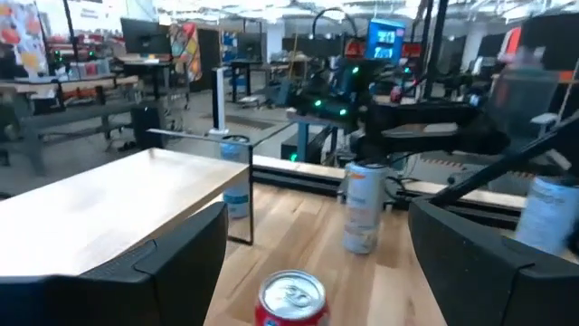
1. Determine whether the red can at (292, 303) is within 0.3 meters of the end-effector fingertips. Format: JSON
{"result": true}
